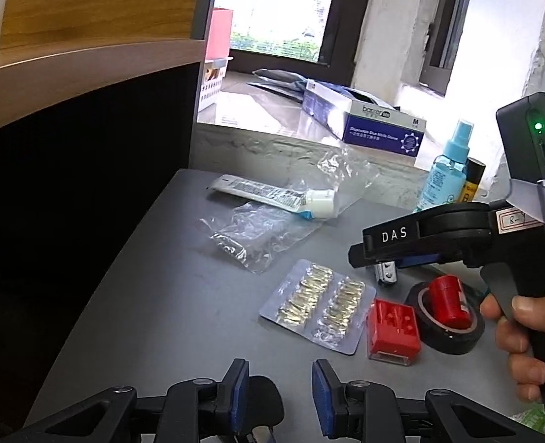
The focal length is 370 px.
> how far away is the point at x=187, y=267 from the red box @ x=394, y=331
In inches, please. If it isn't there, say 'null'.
6.3 inches.
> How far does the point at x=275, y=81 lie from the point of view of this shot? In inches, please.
34.0 inches.
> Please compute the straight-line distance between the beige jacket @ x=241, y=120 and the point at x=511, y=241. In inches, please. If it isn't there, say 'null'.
null
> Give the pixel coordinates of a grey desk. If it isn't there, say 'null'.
x=167, y=309
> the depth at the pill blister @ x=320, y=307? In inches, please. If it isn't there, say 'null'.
10.2 inches.
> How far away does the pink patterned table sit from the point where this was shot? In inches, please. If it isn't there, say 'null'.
null
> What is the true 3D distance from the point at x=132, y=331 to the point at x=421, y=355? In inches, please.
7.7 inches.
